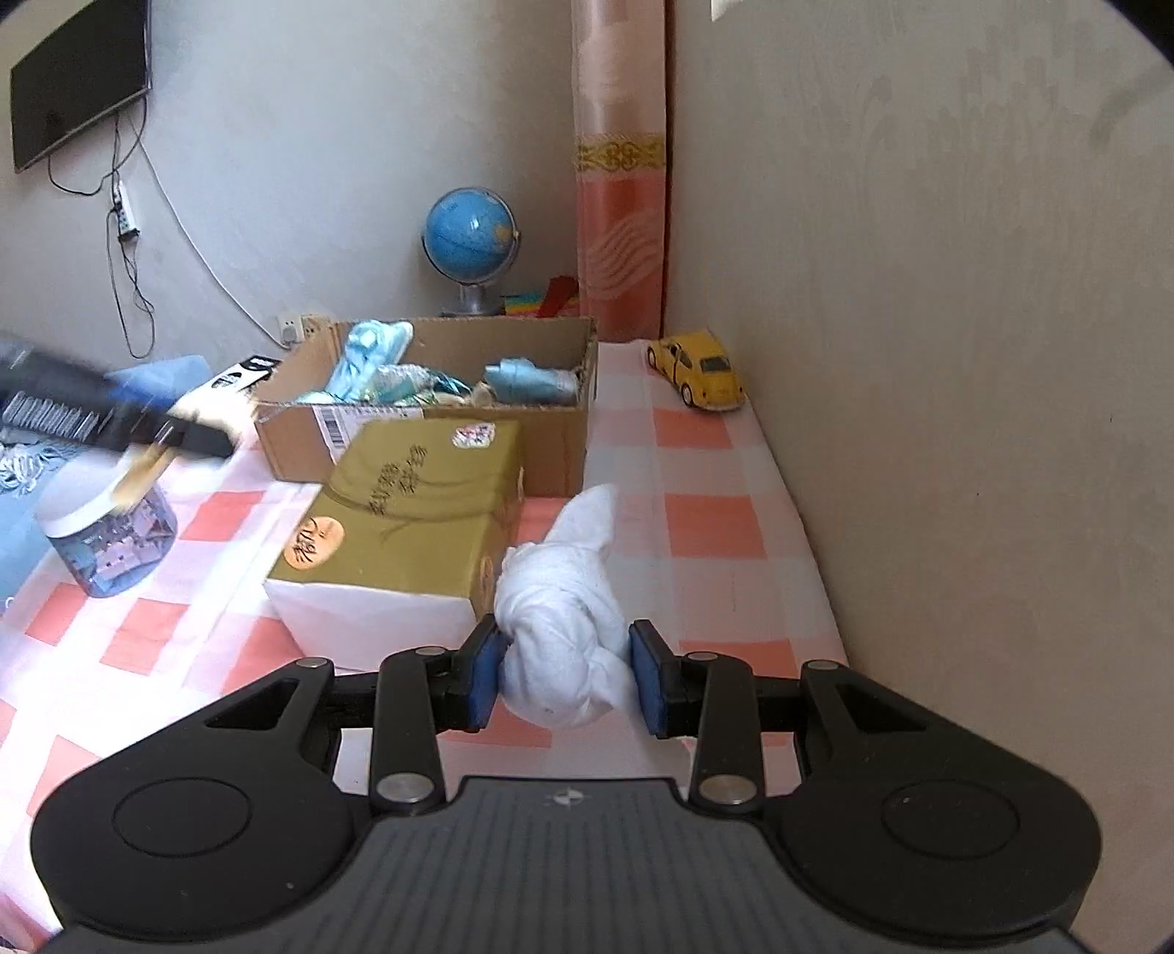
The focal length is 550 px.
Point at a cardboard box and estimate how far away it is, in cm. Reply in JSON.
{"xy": [303, 439], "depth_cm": 32.9}
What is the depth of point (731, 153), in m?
0.433
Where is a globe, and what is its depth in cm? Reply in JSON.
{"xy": [470, 236], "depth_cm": 101.6}
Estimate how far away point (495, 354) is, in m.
0.417
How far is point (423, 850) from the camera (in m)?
0.046
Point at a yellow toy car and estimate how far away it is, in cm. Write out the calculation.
Position in the image: (695, 362)
Edges: (674, 385), (728, 359)
Span in pixels = √((728 - 674)² + (385 - 359)²) = 60 px
Physical span ≈ 4.9 cm
Depth = focal length · physical span / span in pixels = 550 · 4.9 / 60 = 44.9 cm
